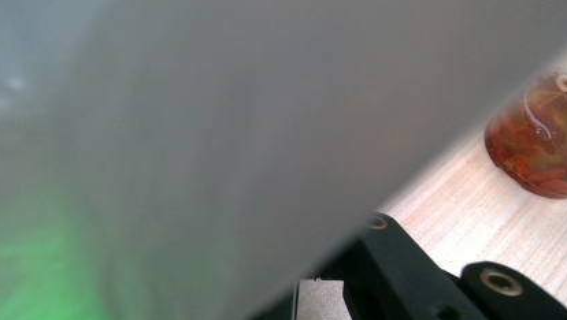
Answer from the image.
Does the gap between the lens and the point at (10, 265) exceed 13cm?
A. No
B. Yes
A

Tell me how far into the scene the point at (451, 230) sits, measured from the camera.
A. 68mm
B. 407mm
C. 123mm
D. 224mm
C

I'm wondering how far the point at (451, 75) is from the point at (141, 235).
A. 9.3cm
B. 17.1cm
B

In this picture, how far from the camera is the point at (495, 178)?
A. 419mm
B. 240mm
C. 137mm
C

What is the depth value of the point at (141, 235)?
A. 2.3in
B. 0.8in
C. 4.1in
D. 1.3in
C

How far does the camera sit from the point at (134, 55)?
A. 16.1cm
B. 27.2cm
A

